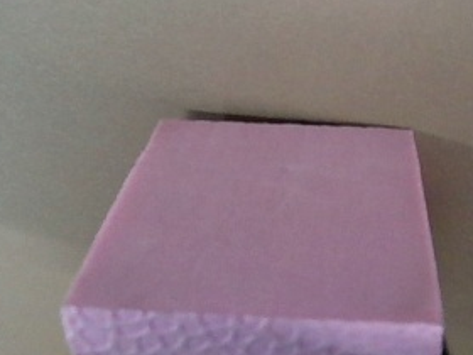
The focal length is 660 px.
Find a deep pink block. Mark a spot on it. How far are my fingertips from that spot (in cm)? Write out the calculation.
Where the fingertips would meet: pixel (276, 353), depth ≈ 16.4 cm
Deep pink block: pixel (254, 325), depth ≈ 10.1 cm
Ahead = object depth − fingertip depth = 10.1 − 16.4 = -6.3 cm
Right of the fingertips ≈ 0.1 cm
Down from the fingertips ≈ -2.8 cm
Straight-line distance = √(ahead² + right² + down²) = √((-6.3)² + 0.1² + (-2.8)²) = 6.9 cm
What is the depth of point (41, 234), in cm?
18.7
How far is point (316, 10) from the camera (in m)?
0.14
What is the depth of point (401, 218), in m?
0.12
